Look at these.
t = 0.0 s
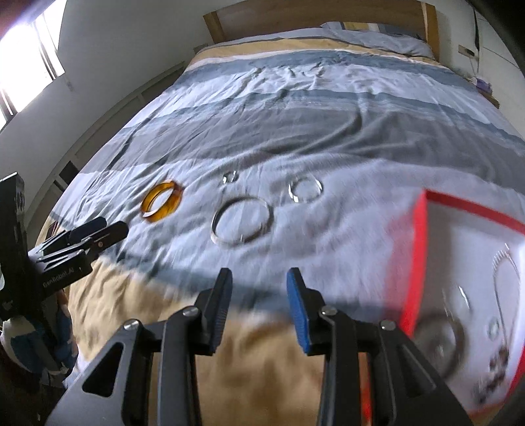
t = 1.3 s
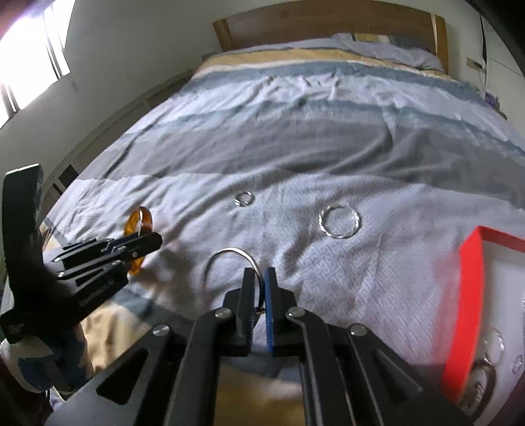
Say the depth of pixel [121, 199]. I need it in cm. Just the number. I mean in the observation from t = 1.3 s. 29.5
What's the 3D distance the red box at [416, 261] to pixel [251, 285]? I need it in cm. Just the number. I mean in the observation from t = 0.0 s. 14.7
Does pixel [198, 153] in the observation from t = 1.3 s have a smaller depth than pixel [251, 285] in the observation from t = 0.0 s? No.
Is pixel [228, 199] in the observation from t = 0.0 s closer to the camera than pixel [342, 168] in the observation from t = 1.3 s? No.
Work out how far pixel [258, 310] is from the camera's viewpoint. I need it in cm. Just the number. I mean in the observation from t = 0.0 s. 16.2
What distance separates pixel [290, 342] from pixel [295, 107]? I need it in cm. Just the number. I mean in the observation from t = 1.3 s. 40.0
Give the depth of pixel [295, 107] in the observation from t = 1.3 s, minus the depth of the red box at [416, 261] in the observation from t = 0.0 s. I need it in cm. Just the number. 22.8
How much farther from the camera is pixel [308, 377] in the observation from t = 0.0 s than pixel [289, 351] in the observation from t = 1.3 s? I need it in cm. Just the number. 5.1
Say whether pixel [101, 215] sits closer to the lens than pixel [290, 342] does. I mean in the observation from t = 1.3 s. No.
